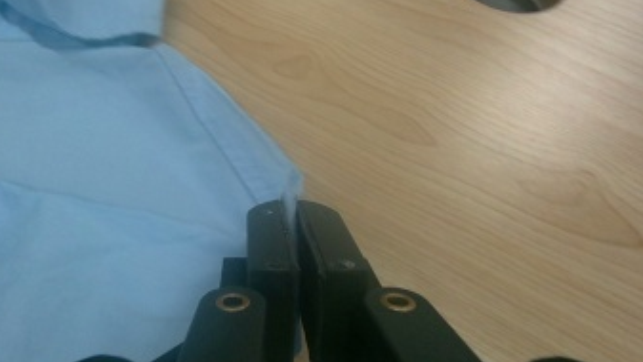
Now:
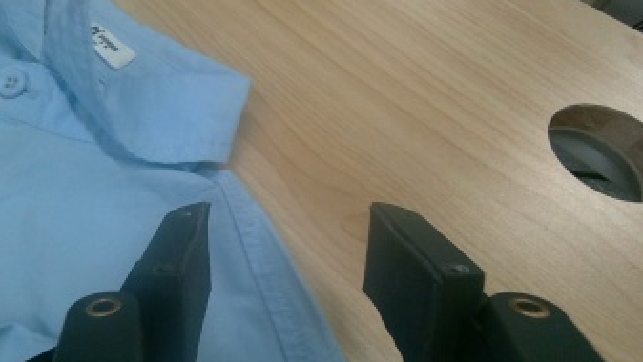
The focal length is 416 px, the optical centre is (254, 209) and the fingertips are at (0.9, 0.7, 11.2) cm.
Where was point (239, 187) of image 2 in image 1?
[175, 53]
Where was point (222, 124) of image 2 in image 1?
[147, 0]
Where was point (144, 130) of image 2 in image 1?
[75, 13]
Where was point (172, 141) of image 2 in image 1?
[104, 19]
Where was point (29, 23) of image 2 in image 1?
out of view
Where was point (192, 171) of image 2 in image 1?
[128, 45]
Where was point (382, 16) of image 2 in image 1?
out of view
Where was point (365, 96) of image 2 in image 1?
out of view
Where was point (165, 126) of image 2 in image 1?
[94, 8]
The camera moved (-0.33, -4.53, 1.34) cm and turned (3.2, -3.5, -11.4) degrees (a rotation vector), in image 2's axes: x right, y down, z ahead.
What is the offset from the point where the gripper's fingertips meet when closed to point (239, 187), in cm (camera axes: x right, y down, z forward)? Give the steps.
Same point in image 1: (175, 53)
Lens distortion: small
Without the rotation = (175, 53) rotated by (-3.2, 3.5, 11.4) degrees = (231, 70)
Parallax in y = 70 - 187 = -117 px
Pixels from centre = 70 - 209 = -139 px
Depth = (focal length * move down - pixels from centre * move ahead) / parallax = (416 * (-4.53) - (-139) * 1.34) / (-117) = (-1884.48 - (-186.26)) / (-117) = -1698.22 / (-117) = 14.5 cm
Right of the camera = (x - centre x) * depth / focal length = (239 - 254) * 14.5 / 416 = -0.5 cm
Down from the camera = (y - centre y) * depth / focal length = (187 - 209) * 14.5 / 416 = -0.8 cm
From the fingertips = (right, down, depth) - fingertips = (-0.5, -0.8, 14.5) - (0.9, 0.7, 11.2) = (-1.4, -1.5, 3.3) cm
Would closing now pinch that exact spot? no
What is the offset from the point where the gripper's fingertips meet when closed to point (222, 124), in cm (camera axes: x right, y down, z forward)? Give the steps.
Same point in image 1: (147, 0)
Lens distortion: small
Without the rotation = (147, 0) rotated by (-3.2, 3.5, 11.4) degrees = (215, 16)
Parallax in y = 16 - 124 = -108 px
Pixels from centre = 16 - 209 = -193 px
Depth = (focal length * move down - pixels from centre * move ahead) / parallax = (416 * (-4.53) - (-193) * 1.34) / (-108) = (-1884.48 - (-258.62)) / (-108) = -1625.86 / (-108) = 15.1 cm
Right of the camera = (x - centre x) * depth / focal length = (222 - 254) * 15.1 / 416 = -1.2 cm
Down from the camera = (y - centre y) * depth / focal length = (124 - 209) * 15.1 / 416 = -3.1 cm
From the fingertips = (right, down, depth) - fingertips = (-1.2, -3.1, 15.1) - (0.9, 0.7, 11.2) = (-2.1, -3.8, 3.9) cm
Would closing now pinch that exact spot? no
